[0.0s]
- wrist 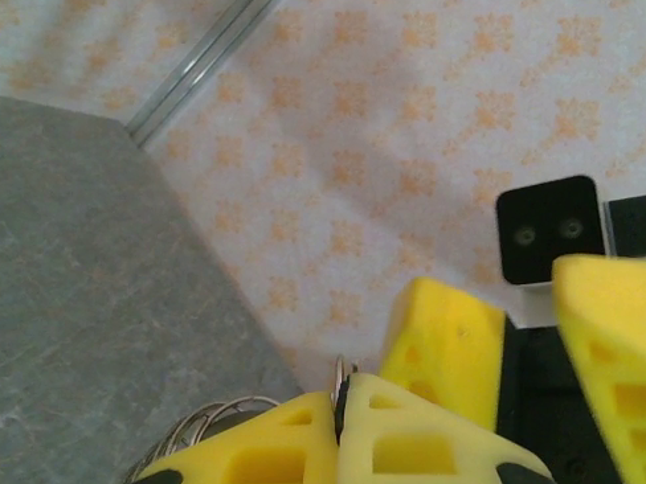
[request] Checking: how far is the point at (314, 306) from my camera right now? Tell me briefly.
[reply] Roughly 72 cm.
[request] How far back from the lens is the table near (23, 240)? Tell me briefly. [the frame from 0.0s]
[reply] Roughly 50 cm from the viewpoint.
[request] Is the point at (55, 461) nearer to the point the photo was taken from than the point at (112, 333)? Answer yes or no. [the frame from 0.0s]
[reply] yes
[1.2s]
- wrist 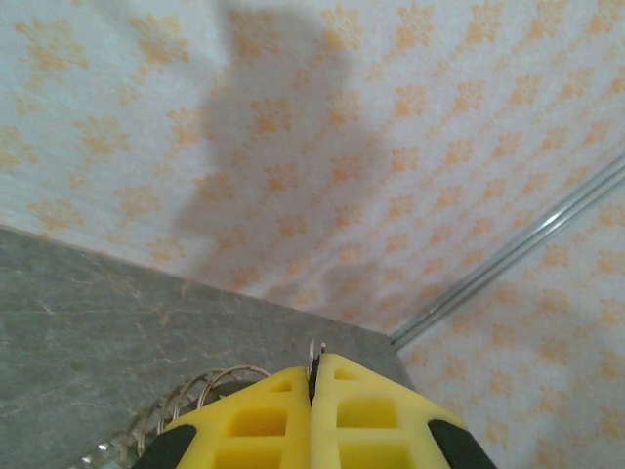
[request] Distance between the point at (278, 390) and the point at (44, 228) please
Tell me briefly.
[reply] That's roughly 51 cm.
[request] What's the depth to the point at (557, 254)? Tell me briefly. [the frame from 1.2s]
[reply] About 78 cm from the camera.
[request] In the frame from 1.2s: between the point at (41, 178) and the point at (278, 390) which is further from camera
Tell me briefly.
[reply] The point at (41, 178) is deeper.
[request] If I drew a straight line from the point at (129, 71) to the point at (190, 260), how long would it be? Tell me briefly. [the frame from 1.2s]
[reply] Around 28 cm, point to point.
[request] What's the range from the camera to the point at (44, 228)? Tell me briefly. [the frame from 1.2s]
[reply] It's roughly 47 cm from the lens.
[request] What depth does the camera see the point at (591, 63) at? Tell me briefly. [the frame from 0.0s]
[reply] It's about 57 cm away.
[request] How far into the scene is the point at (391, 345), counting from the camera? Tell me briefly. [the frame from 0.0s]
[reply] I'd say 14 cm.
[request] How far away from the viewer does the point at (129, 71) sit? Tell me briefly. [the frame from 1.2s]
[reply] That's 39 cm.
